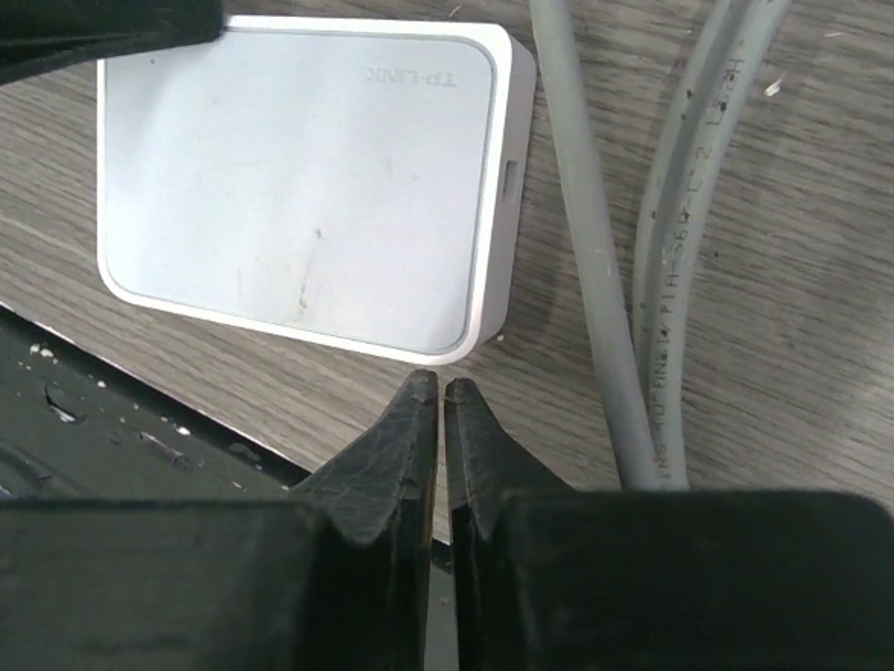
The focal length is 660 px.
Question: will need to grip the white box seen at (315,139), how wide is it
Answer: About 0.068 meters

